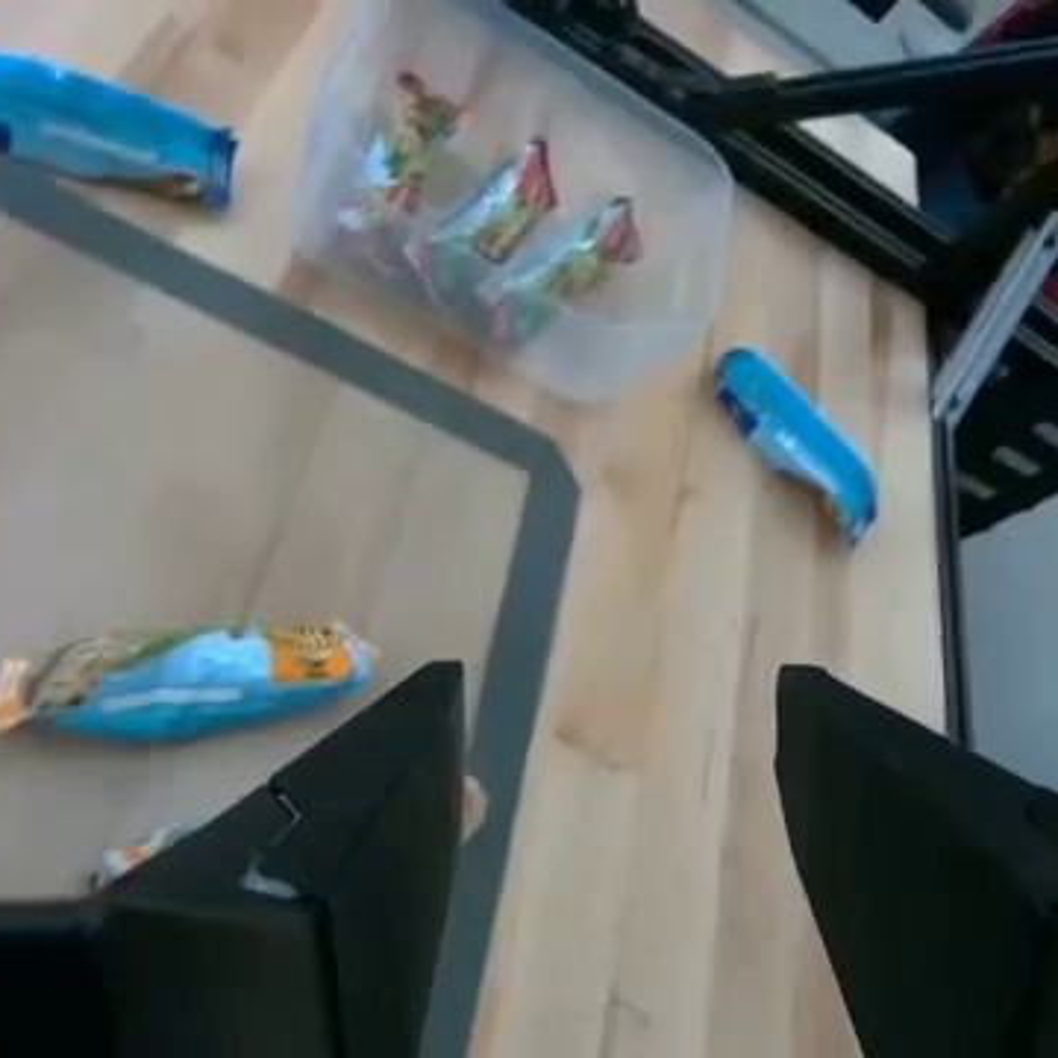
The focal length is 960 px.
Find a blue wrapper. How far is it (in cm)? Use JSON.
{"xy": [33, 107], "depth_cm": 36.9}
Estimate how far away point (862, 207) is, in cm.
68.0
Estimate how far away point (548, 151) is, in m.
0.543
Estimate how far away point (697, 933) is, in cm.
38.8
